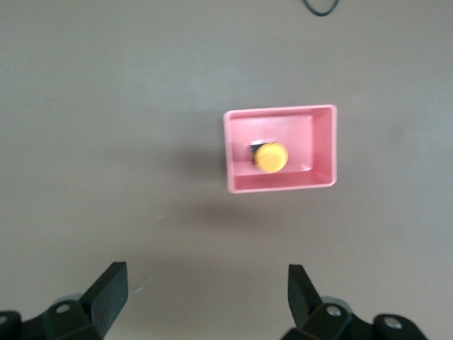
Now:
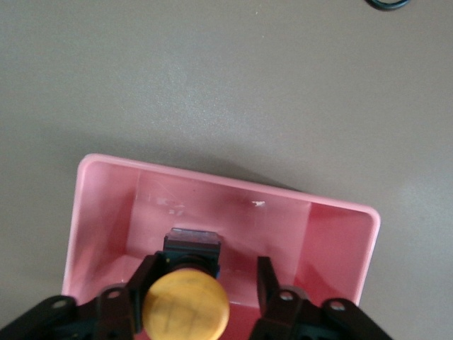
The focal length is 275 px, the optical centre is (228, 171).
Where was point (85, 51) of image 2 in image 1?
[193, 74]
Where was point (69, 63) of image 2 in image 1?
[188, 81]
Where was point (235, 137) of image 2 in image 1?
[269, 95]
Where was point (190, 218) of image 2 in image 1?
[258, 137]
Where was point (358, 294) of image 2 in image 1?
[334, 138]
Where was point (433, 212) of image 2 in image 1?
[371, 105]
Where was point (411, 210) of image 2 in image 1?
[360, 107]
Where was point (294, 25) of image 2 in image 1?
[283, 35]
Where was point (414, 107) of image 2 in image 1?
[349, 57]
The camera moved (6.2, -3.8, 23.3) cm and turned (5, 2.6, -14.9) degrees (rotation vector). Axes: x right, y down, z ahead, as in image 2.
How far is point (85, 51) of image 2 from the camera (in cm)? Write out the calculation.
Match in image 1: (193, 74)
Lens distortion: small
With the camera's turn undone = (193, 74) rotated by (-5, -2.6, 14.9) degrees = (204, 92)
Shift in x = 204 - 85 = 119 px
Pixels from centre = 204 - 228 = -24 px
Depth = (focal length * move right - pixels from centre * move ahead) / shift = (275 * 6.2 - (-24) * 23.3) / 119 = (1705 - (-559.2)) / 119 = 2264.2 / 119 = 19.0 cm
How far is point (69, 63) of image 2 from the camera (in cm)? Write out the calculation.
Match in image 1: (188, 81)
Lens distortion: small
With the camera's turn undone = (188, 81) rotated by (-5, -2.6, 14.9) degrees = (198, 98)
Shift in x = 198 - 69 = 129 px
Pixels from centre = 198 - 228 = -30 px
Depth = (focal length * move right - pixels from centre * move ahead) / shift = (275 * 6.2 - (-30) * 23.3) / 129 = (1705 - (-699)) / 129 = 2404 / 129 = 18.6 cm
